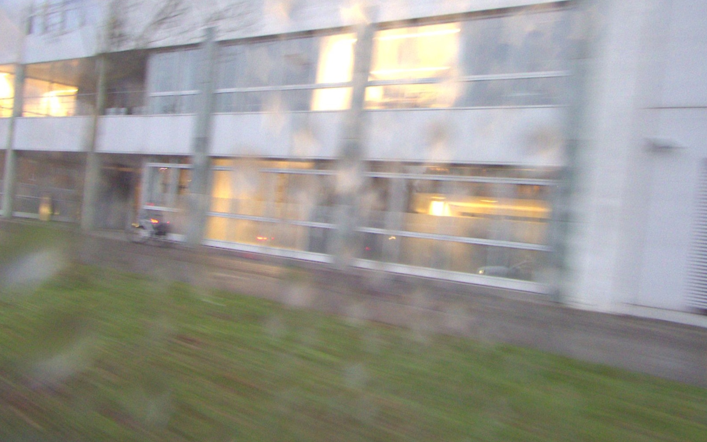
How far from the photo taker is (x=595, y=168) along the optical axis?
9.26 metres

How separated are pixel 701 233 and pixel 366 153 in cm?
751

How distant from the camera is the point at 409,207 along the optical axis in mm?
16885

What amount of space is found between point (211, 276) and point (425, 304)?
13.7ft

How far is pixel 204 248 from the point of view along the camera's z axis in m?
13.7

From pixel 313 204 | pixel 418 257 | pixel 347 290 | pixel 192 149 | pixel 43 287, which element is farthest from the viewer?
pixel 192 149

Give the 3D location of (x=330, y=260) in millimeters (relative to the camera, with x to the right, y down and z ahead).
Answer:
(-611, 1027, 11782)

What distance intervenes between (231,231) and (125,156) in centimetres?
570

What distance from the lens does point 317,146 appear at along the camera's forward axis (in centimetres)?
1241

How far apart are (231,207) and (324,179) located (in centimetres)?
312

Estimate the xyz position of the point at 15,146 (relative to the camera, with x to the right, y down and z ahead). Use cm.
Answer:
(-1426, -300, 1884)

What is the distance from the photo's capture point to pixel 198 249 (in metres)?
13.7

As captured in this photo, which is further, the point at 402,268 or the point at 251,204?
the point at 251,204

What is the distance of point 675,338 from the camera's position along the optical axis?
7018 millimetres

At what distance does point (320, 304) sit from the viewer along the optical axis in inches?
259

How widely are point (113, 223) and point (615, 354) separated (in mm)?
19812

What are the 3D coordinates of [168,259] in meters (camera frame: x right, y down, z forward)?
(-4.60, 0.93, 10.90)

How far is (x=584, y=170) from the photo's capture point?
935 centimetres

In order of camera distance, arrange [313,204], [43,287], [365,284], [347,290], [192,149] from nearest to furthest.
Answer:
[43,287] → [347,290] → [365,284] → [313,204] → [192,149]

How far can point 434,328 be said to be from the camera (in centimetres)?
563

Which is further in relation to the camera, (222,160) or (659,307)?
(222,160)

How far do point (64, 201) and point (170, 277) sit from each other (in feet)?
56.9

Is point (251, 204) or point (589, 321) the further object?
point (251, 204)
